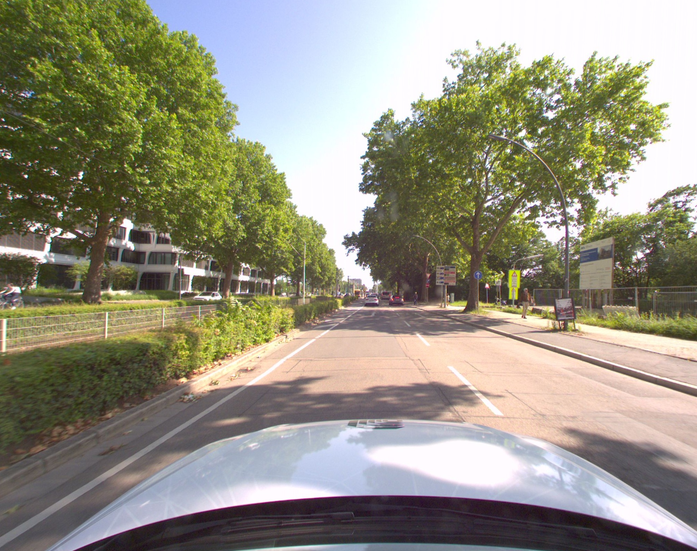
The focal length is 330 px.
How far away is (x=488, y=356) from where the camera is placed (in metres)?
8.80

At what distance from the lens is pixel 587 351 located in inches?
351

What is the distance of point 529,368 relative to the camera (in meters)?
7.18

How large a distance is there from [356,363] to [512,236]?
23530 millimetres

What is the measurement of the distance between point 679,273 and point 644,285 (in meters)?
11.5

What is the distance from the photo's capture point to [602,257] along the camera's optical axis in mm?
27750

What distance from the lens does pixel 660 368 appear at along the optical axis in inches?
265

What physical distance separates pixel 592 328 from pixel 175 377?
55.7 feet

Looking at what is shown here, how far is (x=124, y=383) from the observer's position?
4566 mm

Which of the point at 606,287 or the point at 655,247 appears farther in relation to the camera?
the point at 655,247

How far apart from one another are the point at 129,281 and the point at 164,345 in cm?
4663

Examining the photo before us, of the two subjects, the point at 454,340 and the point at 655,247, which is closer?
the point at 454,340

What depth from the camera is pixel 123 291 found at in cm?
4551

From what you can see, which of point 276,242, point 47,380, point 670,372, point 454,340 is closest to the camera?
point 47,380

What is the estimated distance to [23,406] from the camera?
3288mm

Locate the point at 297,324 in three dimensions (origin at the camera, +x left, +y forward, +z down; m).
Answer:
(2.24, 15.08, 2.21)

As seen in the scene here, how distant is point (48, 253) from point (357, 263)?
39.9 metres

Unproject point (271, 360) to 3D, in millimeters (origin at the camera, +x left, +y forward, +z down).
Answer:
(1899, 8402, 2107)

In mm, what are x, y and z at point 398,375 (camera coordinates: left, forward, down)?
(-987, 6304, 1911)

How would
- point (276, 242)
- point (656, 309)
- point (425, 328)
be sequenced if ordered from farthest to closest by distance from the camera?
1. point (276, 242)
2. point (656, 309)
3. point (425, 328)

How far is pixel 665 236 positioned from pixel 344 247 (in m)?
38.8

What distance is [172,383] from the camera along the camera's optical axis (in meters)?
5.85

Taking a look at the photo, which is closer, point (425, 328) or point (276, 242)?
point (425, 328)
